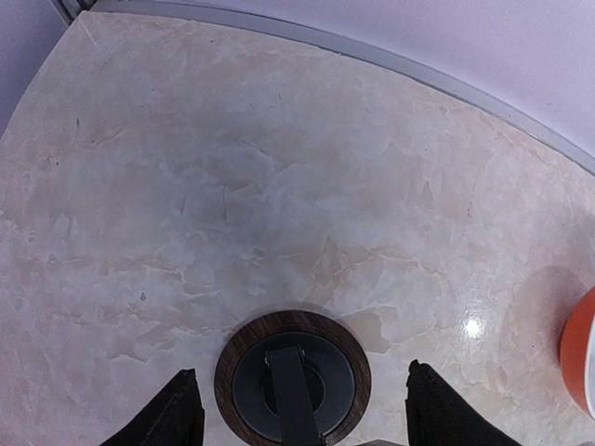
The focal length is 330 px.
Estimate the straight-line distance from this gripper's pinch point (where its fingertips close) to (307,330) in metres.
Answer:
0.094

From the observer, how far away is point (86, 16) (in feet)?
0.757

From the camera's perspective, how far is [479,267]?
204 mm

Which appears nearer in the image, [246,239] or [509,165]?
[246,239]

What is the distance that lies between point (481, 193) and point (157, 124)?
23.9cm

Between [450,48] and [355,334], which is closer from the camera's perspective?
[355,334]

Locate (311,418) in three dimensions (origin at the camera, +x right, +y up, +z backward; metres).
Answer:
(0.006, -0.086, -0.128)

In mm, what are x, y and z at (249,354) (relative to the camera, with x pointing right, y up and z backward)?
(-28, -75, -177)

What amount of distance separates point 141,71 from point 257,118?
0.351 ft

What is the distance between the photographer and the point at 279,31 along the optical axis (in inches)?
9.77

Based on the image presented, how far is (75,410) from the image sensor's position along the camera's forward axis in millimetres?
166

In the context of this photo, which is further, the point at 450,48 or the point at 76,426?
the point at 450,48

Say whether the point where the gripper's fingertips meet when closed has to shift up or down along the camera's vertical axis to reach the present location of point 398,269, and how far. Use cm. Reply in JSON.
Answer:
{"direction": "up", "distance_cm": 2.1}

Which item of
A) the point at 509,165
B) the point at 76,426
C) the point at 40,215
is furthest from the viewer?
the point at 509,165

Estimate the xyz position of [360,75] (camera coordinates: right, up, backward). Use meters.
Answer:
(0.047, 0.111, -0.228)

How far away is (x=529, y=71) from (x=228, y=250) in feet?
0.912

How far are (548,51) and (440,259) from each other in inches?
7.49

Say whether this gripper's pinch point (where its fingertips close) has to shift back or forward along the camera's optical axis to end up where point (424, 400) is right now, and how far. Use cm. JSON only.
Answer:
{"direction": "back", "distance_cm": 2.3}

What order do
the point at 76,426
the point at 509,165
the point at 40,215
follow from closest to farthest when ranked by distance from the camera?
the point at 76,426, the point at 40,215, the point at 509,165

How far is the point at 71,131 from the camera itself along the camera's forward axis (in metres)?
0.206

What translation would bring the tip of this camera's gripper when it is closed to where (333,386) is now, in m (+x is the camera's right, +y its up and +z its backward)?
(0.019, -0.044, -0.081)

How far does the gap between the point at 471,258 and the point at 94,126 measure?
0.291 m

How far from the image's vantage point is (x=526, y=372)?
0.625ft

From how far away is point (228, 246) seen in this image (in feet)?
0.646

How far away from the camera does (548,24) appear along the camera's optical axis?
15.8cm

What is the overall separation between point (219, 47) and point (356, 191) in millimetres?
154

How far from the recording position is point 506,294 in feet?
0.662
